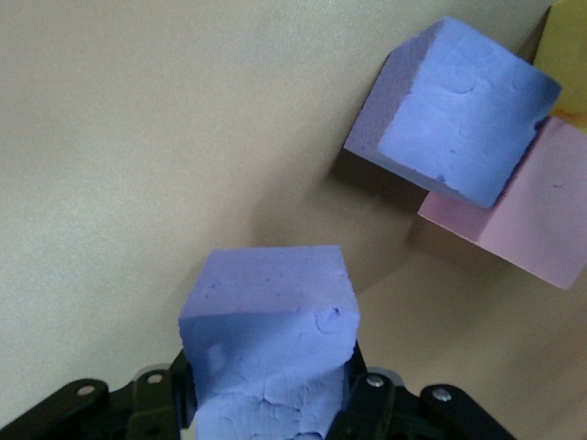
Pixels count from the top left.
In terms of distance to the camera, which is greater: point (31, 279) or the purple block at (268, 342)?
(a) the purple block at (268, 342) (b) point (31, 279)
b
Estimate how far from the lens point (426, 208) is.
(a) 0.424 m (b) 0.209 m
b
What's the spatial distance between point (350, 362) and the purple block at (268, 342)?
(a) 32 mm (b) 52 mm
a
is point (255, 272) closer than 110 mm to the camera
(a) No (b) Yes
a
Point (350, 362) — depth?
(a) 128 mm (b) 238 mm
a
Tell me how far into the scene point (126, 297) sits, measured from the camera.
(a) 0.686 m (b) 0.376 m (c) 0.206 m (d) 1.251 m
c
